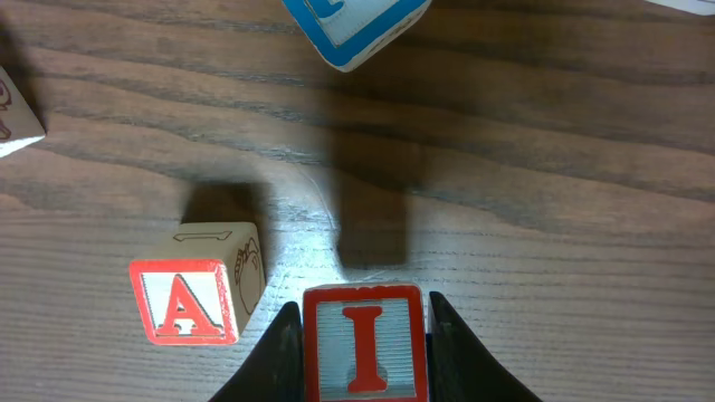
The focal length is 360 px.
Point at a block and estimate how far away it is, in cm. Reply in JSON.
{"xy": [197, 277], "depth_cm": 10.4}
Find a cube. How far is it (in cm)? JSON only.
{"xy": [351, 27], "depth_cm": 8.2}
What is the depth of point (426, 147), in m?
0.119
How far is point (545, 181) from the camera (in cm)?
12.0
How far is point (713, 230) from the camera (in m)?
0.122
